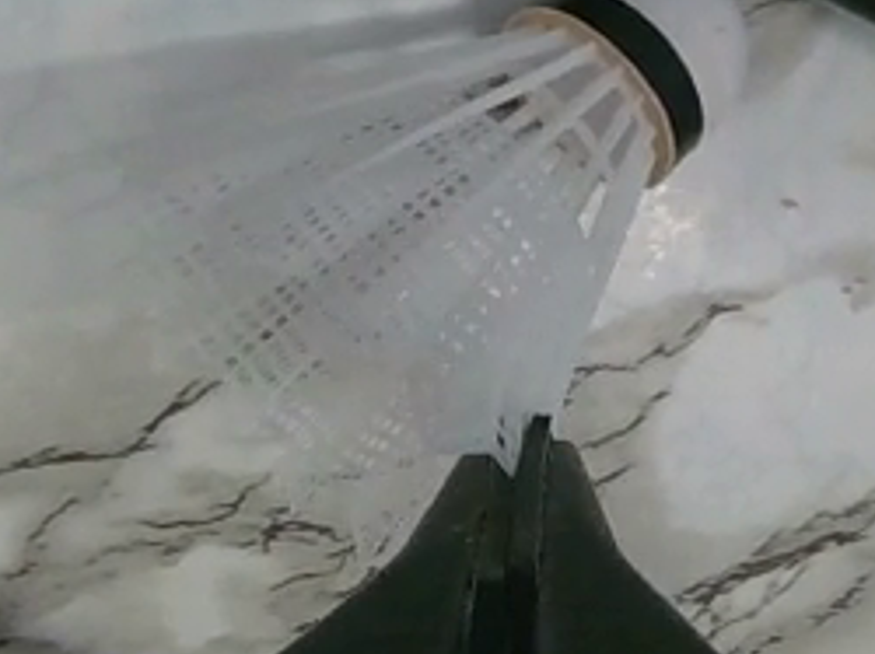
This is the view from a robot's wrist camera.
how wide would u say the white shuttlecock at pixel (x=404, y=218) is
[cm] Around 7 cm
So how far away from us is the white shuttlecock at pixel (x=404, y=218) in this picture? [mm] Around 182 mm
